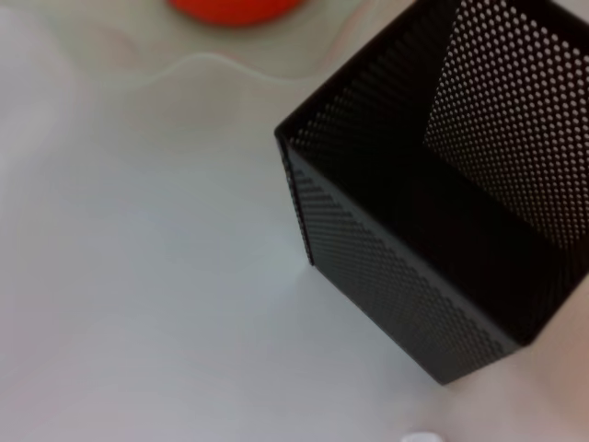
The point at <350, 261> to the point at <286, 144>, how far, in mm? About 54 mm apart.
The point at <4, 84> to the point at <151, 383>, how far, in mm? About 169 mm apart.
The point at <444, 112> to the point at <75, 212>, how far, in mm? About 161 mm apart.
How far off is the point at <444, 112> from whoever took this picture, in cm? Roughly 20.4 cm.
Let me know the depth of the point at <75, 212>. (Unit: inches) Looks like 9.7 in.
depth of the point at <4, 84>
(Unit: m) About 0.277 m from the camera.
